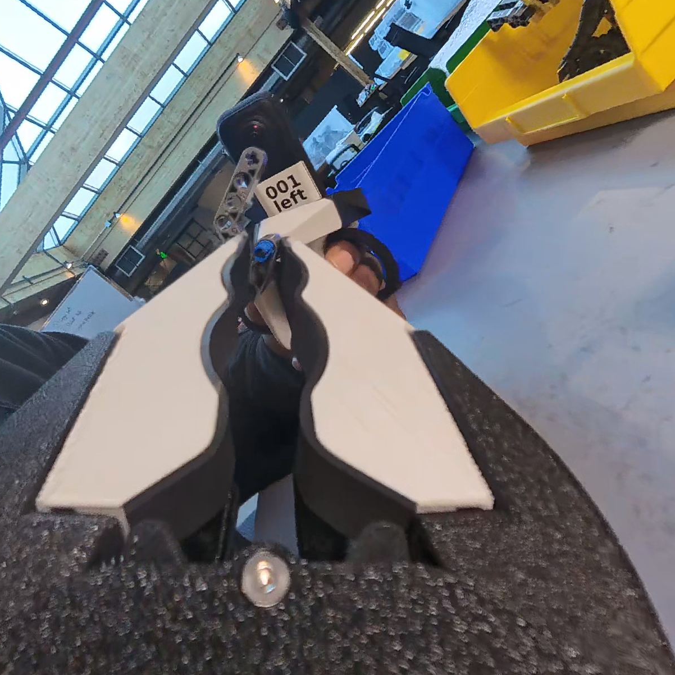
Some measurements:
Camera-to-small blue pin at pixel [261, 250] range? 13.8 centimetres.
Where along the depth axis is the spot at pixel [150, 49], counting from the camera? It's roughly 422.9 centimetres from the lens.
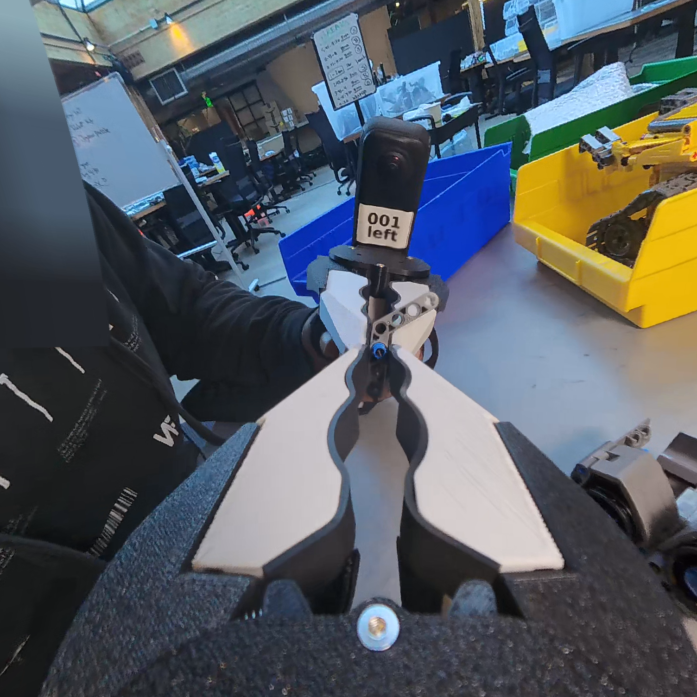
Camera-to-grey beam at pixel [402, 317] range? 15.7 centimetres.
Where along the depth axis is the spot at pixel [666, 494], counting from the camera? It's roughly 14.7 centimetres from the lens.
